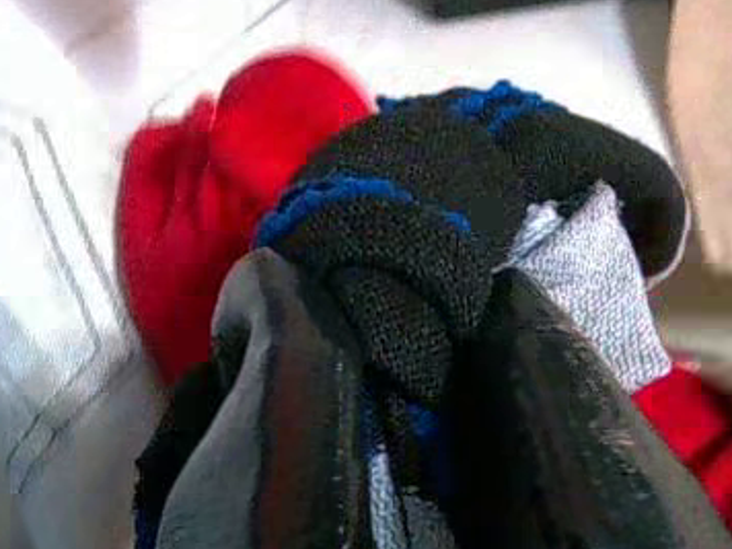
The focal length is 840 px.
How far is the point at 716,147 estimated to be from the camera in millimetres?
371

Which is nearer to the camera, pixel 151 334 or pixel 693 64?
pixel 151 334

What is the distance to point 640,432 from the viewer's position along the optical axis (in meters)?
0.067

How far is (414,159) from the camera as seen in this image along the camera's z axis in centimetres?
9.8

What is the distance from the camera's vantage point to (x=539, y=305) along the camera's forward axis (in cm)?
8.1

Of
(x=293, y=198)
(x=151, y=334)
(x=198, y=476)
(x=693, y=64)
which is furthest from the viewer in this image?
(x=693, y=64)

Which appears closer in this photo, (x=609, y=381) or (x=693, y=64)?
(x=609, y=381)

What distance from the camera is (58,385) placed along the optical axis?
187 millimetres

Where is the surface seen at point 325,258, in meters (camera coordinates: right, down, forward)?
(-0.004, -0.002, 0.085)

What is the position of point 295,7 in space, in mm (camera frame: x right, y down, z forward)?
(-45, -166, 511)

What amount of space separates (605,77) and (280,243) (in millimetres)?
381

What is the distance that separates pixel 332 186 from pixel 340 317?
0.78 inches

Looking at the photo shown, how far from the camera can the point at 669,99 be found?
1.316 feet

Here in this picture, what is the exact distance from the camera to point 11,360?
192 millimetres

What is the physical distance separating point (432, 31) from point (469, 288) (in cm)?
42.3

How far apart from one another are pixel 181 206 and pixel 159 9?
25.9 centimetres

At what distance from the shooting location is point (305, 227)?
89 mm

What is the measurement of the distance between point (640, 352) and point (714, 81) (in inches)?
13.44

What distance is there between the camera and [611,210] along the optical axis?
0.380ft

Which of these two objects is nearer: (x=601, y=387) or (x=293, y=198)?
(x=601, y=387)

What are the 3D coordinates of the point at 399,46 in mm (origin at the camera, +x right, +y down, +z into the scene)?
(18, -130, 470)

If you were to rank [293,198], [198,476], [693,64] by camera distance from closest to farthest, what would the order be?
1. [198,476]
2. [293,198]
3. [693,64]
